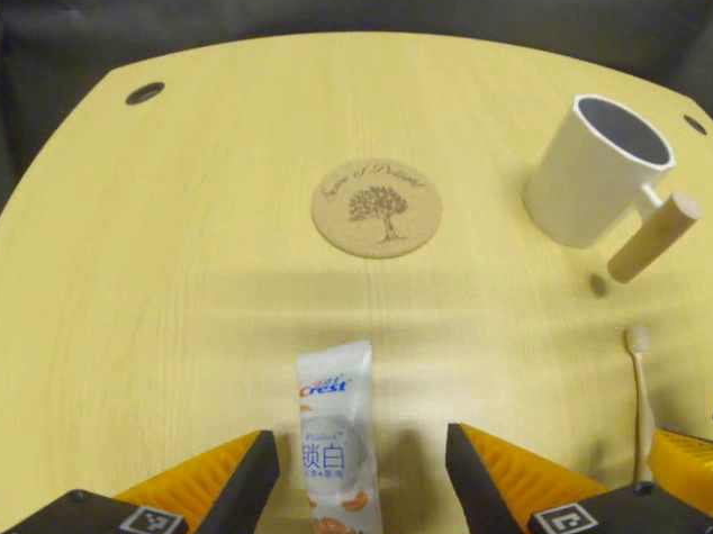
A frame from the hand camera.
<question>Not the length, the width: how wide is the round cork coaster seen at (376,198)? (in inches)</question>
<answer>3.8 inches.</answer>
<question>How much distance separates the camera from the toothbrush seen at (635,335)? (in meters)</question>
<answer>0.206 meters.</answer>
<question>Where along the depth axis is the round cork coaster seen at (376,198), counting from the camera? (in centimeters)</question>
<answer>26.9 centimeters.</answer>
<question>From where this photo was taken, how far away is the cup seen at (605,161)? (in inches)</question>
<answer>6.7 inches.</answer>
